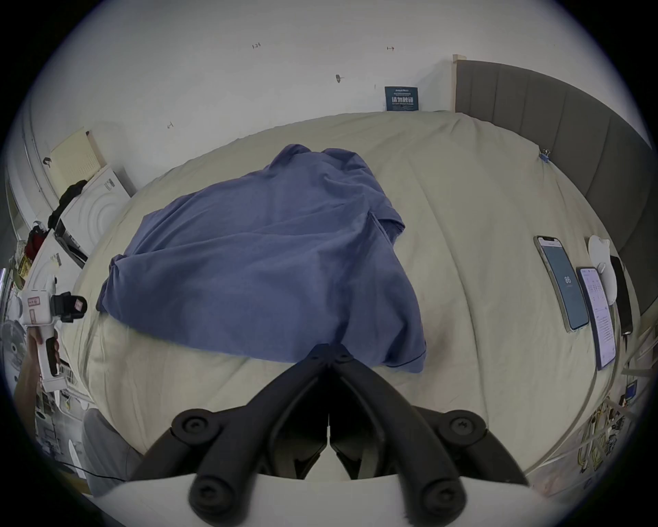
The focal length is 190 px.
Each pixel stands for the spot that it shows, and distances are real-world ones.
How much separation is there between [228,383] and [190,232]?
0.802 ft

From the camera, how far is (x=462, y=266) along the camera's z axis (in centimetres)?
17.6

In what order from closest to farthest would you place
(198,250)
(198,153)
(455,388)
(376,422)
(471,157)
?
1. (376,422)
2. (455,388)
3. (198,250)
4. (471,157)
5. (198,153)

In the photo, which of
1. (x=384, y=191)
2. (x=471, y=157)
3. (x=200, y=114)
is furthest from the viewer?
(x=200, y=114)

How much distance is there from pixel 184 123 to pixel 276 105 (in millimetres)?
567

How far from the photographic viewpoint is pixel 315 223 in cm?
22.5

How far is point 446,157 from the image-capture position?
307 mm

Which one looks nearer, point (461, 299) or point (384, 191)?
point (461, 299)

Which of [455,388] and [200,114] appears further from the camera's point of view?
[200,114]

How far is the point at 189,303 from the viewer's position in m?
0.190

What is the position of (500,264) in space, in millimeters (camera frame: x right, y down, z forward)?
(197, 1, 166)

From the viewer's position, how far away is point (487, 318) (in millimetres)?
140

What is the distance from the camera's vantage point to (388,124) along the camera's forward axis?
0.487m

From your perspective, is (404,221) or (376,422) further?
(404,221)

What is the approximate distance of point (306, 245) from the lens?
0.202 m

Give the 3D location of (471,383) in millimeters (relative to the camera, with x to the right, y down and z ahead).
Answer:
(118, 99, 112)

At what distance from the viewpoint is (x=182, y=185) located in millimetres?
502

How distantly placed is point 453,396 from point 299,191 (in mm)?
306

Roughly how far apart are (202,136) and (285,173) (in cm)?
98.5

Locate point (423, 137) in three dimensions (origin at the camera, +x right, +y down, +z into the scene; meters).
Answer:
(0.233, -0.313, 0.381)

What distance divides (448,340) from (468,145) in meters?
0.472

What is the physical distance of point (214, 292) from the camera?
7.52 inches

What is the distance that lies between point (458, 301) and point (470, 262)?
53 mm
